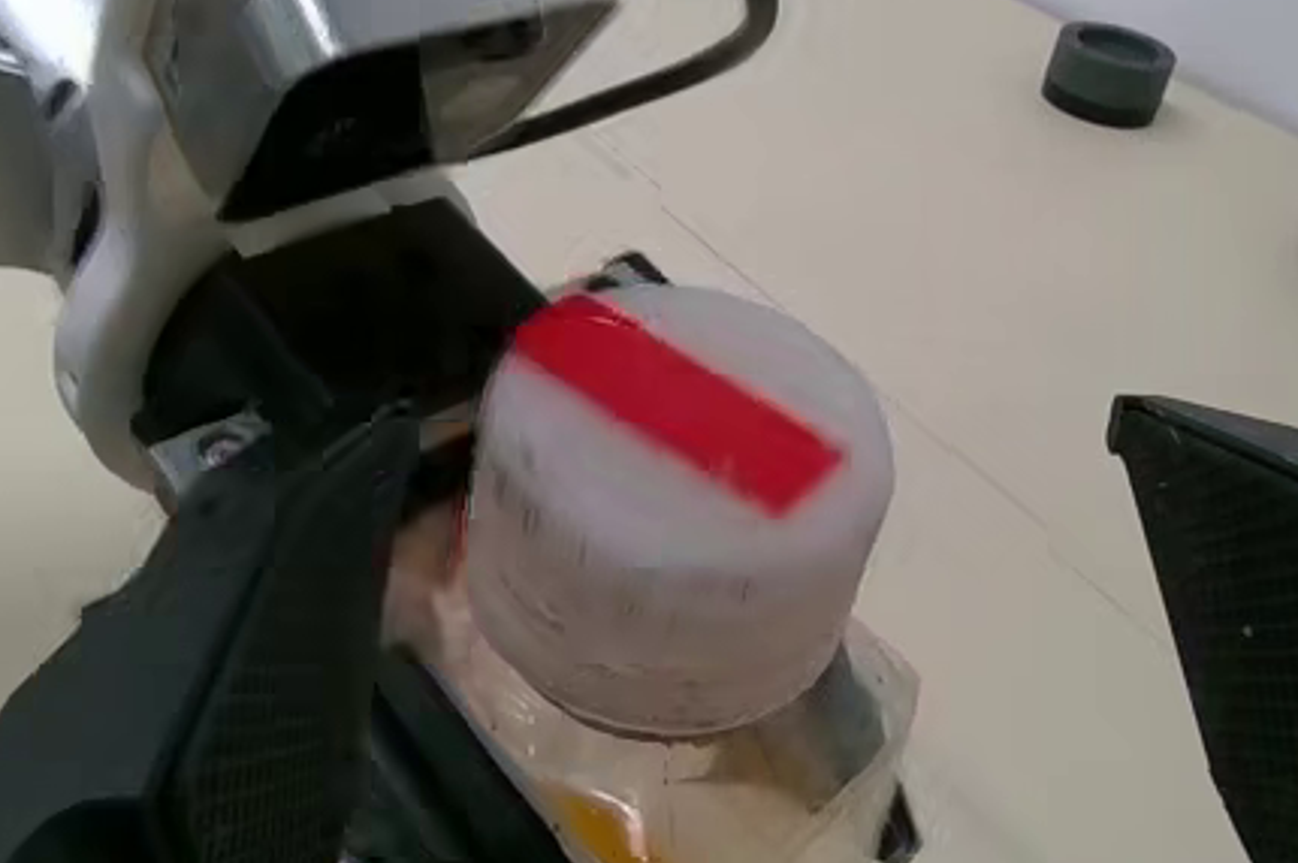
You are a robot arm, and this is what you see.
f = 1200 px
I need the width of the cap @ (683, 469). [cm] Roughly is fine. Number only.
3
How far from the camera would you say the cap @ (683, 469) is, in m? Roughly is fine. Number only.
0.10
